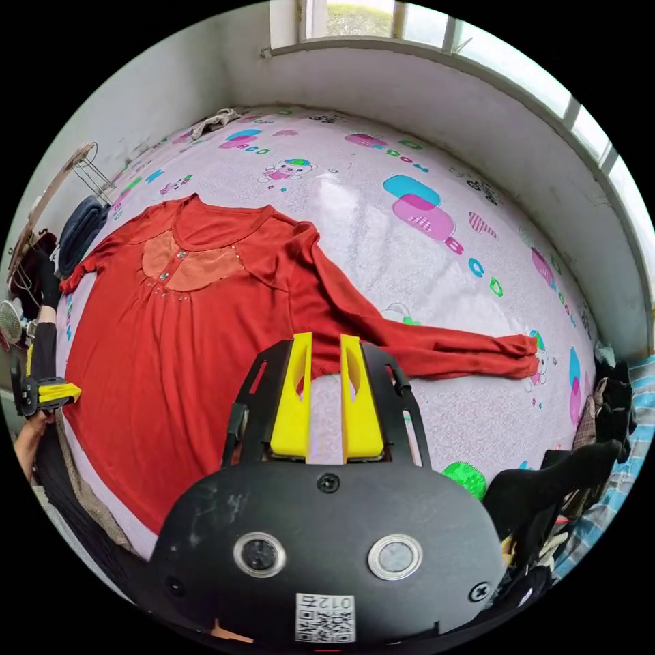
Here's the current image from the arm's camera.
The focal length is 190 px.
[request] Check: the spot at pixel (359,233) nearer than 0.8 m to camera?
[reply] yes
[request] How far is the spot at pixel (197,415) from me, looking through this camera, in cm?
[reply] 26.4 cm from the camera.
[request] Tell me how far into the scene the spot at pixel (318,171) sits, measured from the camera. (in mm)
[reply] Estimated at 482 mm.
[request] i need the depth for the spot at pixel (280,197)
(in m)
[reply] 0.438 m or so.
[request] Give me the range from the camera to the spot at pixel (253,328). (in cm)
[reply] I'd say 32.7 cm.
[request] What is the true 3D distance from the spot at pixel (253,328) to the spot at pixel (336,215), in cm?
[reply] They're about 33.3 cm apart.
